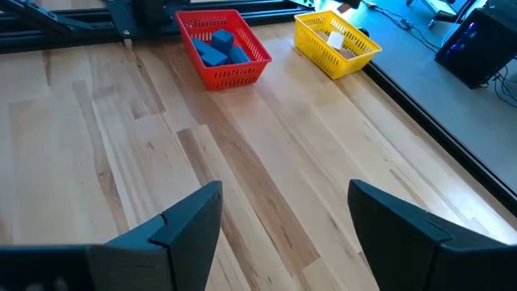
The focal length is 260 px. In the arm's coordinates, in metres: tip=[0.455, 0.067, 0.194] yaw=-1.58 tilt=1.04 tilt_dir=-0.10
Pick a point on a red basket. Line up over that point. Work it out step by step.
Red basket: pixel (222, 44)
Spot straight below the gripper: (240, 285)
Offset right in the picture ≈ -0.058 m
Offset up in the picture ≈ 0.371 m
Picture right, in the arm's axes = (cos(yaw), sin(yaw)) = (cos(-1.58), sin(-1.58)) = (-0.009, -1.000)
Picture up, in the arm's axes = (-sin(yaw), cos(yaw)) = (1.000, -0.009)
Move = offset right × picture right + offset up × picture up = -0.058 × (-0.009, -1.000) + 0.371 × (1.000, -0.009) = (0.372, 0.055) m
Goal = tip + move = (0.455, 0.067) + (0.372, 0.055) = (0.827, 0.122) m
Length of the move = √(0.372² + 0.055²) = 0.376 m
Lined up to begin with (within 0.02 m)? 0.376 ≥ 0.02, so no
